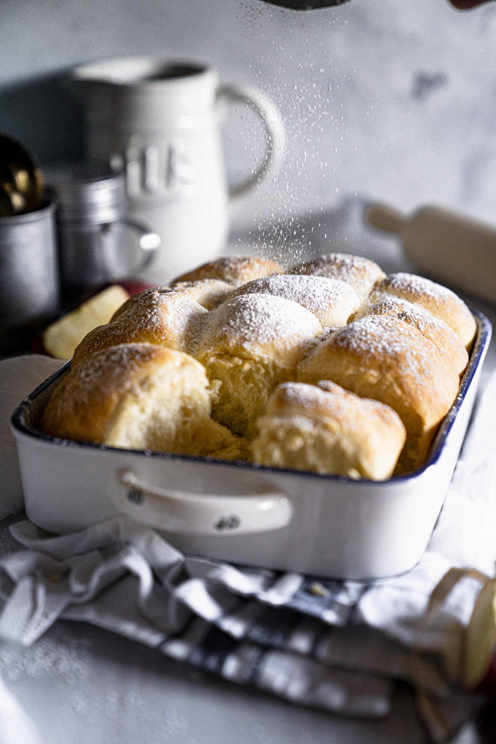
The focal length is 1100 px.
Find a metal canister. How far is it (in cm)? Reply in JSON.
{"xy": [95, 229], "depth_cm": 76.5}
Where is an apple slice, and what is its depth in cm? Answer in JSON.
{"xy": [82, 321], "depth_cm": 69.2}
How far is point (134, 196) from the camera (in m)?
0.806
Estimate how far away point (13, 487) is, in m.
0.537
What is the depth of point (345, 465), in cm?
46.1
